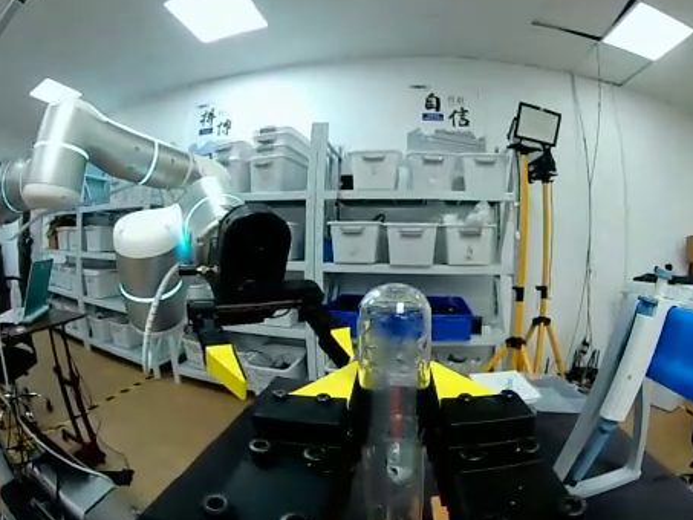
[INFO] larger camera distance the point at (670, 309) or the point at (332, 72): the point at (332, 72)
[INFO] sensor-to-point at (553, 297) distance: 2.08 m
[INFO] depth of the point at (268, 363): 1.97 m
[INFO] the point at (598, 118) camera distance: 1.93 m
